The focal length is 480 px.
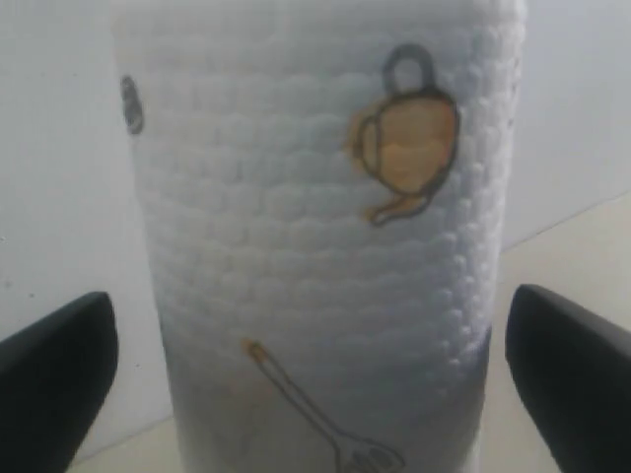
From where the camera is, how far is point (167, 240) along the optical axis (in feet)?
0.287

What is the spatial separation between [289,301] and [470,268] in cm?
3.3

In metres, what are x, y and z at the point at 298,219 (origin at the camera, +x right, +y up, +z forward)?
(-0.002, -0.001, 0.074)

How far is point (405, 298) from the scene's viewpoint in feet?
0.267

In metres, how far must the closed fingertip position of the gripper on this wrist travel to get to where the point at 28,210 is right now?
0.188

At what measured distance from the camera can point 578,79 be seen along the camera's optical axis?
550 mm

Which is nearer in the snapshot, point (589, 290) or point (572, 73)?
point (589, 290)

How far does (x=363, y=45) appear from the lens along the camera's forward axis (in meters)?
0.066

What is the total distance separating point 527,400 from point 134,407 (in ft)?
0.880

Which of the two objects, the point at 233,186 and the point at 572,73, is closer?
the point at 233,186

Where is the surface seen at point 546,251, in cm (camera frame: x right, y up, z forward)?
(26.8, -4.3, 56.3)

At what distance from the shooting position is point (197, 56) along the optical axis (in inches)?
2.74

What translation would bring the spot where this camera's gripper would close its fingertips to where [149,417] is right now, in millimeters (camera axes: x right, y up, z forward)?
(-109, -101, 200)

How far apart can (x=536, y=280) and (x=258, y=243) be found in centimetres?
48.7

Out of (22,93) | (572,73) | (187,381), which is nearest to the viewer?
(187,381)

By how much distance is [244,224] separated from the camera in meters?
0.076

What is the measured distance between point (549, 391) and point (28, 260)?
0.240 m

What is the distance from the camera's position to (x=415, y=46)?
0.068m

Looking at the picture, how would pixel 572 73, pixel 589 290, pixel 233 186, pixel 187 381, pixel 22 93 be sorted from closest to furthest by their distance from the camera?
pixel 233 186
pixel 187 381
pixel 22 93
pixel 589 290
pixel 572 73

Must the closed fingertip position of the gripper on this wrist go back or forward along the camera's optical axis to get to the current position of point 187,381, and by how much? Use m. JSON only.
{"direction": "back", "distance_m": 0.020}

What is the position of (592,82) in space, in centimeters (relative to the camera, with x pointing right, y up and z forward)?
(32.6, 15.5, 57.4)

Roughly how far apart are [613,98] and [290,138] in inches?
26.99

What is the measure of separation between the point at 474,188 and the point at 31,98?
0.719 feet

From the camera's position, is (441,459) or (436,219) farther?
(441,459)

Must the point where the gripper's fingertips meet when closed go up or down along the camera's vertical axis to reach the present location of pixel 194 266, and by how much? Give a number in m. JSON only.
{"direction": "up", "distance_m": 0.023}

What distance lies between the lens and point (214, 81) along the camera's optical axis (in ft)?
0.228

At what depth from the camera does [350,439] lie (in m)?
0.091
